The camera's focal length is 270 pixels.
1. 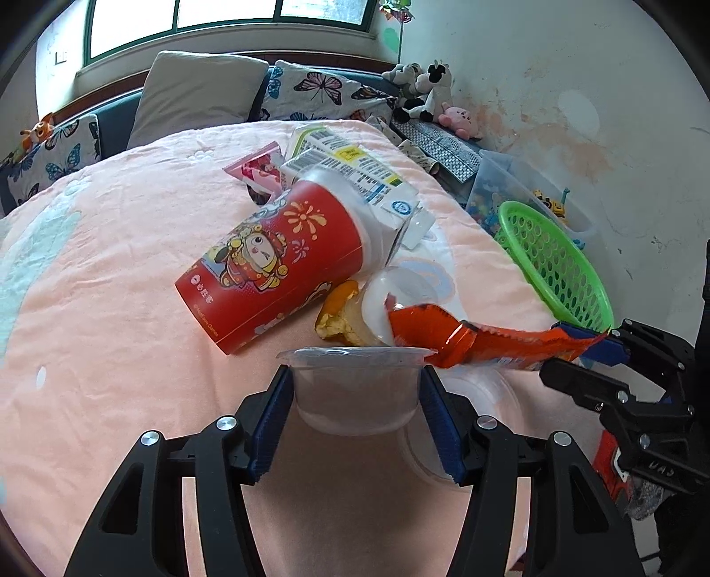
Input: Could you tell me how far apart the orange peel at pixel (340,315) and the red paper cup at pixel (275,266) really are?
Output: around 0.053m
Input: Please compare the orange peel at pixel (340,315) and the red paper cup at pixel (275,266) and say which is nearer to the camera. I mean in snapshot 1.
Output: the red paper cup
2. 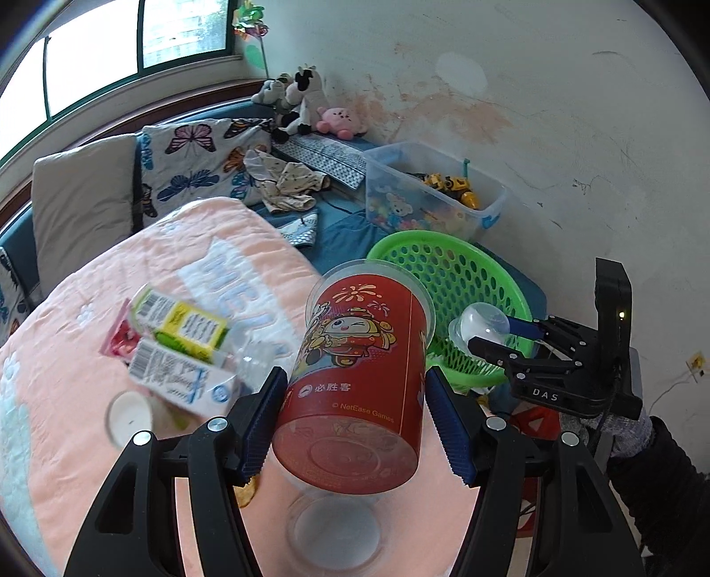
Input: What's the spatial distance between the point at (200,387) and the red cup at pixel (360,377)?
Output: around 0.160m
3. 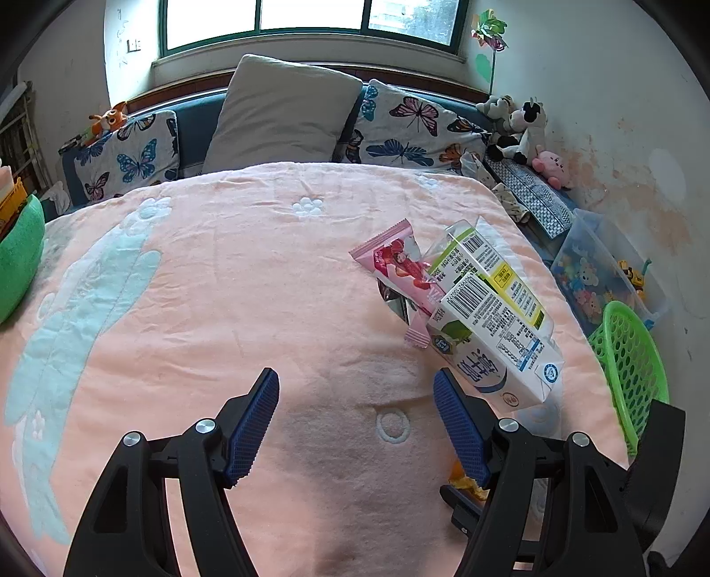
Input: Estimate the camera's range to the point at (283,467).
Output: around 0.162m
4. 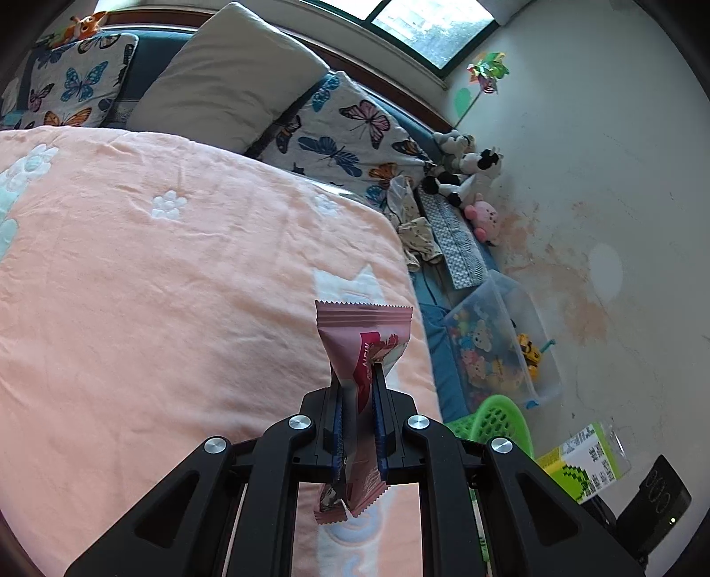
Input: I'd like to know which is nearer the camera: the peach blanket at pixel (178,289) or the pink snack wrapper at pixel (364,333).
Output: the pink snack wrapper
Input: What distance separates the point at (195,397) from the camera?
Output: around 0.170m
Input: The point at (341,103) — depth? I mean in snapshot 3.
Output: around 0.840m
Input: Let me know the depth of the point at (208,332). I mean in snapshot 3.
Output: around 0.219m
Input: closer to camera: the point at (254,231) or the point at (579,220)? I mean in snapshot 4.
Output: the point at (254,231)
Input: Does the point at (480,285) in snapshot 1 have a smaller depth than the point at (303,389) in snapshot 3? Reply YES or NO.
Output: NO
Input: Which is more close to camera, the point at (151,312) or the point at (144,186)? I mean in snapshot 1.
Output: the point at (151,312)
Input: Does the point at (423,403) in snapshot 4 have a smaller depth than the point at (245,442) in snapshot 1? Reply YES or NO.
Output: NO
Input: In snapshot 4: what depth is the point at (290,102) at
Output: around 0.763m
